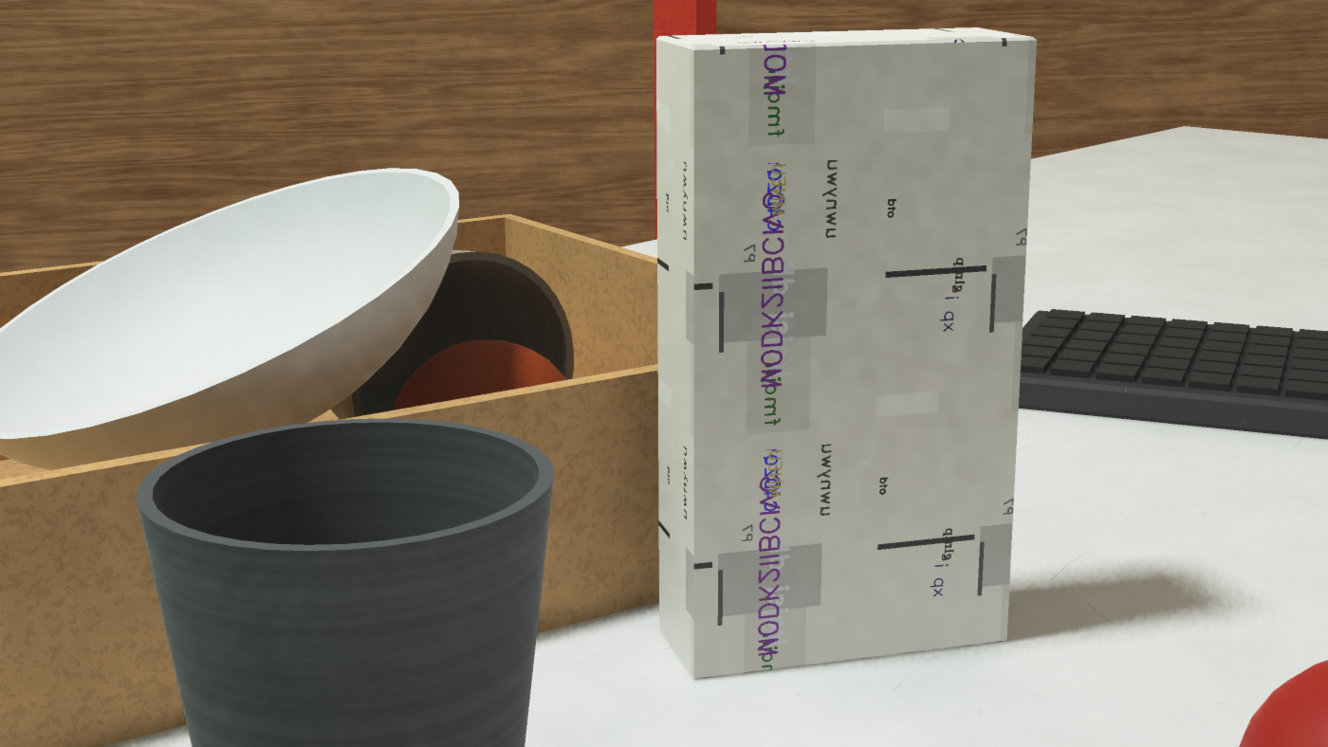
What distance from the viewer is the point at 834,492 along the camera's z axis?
499 mm

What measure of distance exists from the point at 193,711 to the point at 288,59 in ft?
10.169

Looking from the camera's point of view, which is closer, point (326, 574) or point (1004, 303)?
point (326, 574)

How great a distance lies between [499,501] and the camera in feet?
1.268

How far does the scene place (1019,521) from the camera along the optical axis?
0.627 m

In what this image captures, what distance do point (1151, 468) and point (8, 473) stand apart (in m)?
0.434

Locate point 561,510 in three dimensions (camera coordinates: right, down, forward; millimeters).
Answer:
(-31, 41, 530)

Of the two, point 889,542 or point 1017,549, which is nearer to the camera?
point 889,542

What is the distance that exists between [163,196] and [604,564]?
2.965 meters

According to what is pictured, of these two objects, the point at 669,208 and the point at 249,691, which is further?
the point at 669,208

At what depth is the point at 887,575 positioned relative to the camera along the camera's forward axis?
0.510 m

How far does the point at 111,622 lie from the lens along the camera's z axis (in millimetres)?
459

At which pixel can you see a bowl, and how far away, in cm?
[227, 320], 63.7 cm

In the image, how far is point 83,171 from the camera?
329.4 cm

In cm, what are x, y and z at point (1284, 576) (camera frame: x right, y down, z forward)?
(20.0, 6.6, 57.6)

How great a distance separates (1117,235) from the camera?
3.729 feet

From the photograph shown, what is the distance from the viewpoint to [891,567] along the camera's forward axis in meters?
0.510

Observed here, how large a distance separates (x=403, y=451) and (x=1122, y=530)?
0.311 meters
